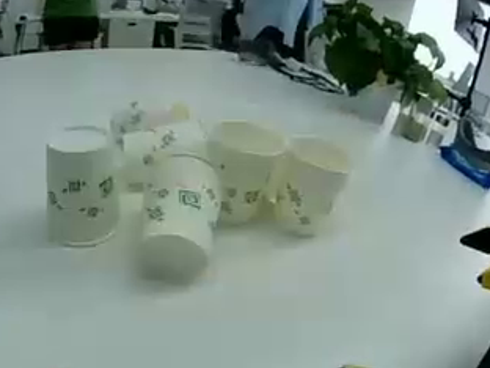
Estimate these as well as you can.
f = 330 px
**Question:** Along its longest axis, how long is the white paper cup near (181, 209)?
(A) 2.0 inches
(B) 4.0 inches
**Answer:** (B) 4.0 inches

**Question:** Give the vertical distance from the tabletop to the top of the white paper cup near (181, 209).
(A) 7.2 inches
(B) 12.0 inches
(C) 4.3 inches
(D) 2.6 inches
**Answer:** (D) 2.6 inches

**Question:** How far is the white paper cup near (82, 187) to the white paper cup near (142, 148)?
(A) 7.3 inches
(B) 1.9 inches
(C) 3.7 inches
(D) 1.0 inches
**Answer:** (C) 3.7 inches

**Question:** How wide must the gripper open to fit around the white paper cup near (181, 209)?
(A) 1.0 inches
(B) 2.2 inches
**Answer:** (B) 2.2 inches

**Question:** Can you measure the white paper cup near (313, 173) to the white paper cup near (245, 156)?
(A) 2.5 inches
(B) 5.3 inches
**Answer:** (A) 2.5 inches

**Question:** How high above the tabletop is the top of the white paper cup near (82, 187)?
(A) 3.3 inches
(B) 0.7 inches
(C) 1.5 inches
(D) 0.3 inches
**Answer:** (A) 3.3 inches

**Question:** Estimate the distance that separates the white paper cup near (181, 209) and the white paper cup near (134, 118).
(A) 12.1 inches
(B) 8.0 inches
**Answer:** (B) 8.0 inches

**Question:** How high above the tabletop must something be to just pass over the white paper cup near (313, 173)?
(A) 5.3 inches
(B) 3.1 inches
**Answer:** (B) 3.1 inches

